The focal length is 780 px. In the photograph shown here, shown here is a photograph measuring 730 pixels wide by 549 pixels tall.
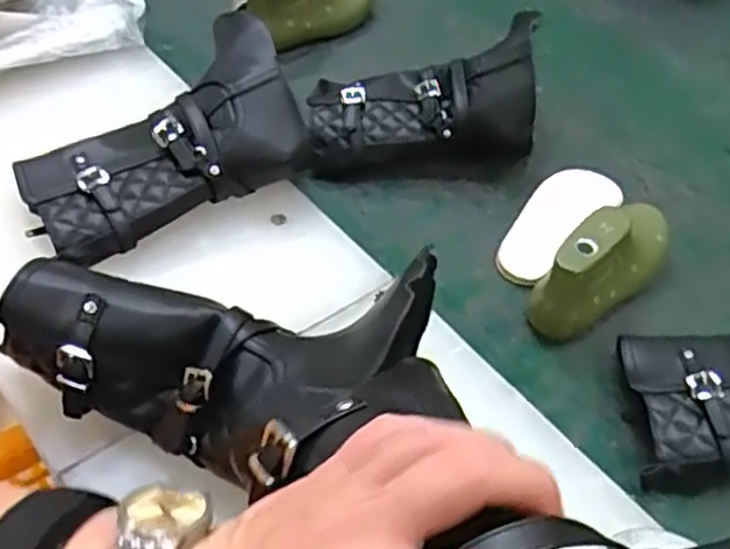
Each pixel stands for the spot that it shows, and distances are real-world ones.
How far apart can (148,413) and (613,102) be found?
556 mm

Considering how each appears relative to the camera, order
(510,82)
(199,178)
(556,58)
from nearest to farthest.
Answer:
1. (199,178)
2. (510,82)
3. (556,58)

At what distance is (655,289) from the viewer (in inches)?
23.87

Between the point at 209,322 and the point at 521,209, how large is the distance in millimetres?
321

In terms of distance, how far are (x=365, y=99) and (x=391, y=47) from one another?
176 mm

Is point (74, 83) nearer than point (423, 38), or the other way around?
point (74, 83)

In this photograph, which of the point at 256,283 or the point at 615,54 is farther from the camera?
the point at 615,54

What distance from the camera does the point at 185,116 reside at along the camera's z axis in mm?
559

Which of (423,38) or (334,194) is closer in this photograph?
(334,194)

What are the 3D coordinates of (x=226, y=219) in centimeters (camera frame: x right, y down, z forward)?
(-9.8, -3.9, 55.3)

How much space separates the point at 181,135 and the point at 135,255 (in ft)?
0.294

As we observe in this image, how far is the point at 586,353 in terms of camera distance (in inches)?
22.55

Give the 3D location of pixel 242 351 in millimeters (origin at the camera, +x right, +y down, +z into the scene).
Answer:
(-65, 41, 412)

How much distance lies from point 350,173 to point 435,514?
455mm

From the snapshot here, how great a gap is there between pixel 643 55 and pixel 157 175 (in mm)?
556

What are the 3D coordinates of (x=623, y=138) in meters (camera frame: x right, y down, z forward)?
(0.247, -0.129, 0.743)

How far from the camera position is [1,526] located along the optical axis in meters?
0.258

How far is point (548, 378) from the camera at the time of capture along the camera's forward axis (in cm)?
54.4

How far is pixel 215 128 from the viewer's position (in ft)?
1.794

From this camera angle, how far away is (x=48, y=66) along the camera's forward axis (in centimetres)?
63.5

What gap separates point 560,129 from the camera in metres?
0.731

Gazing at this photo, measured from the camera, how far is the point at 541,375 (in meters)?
0.545

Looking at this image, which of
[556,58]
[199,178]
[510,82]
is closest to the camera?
[199,178]
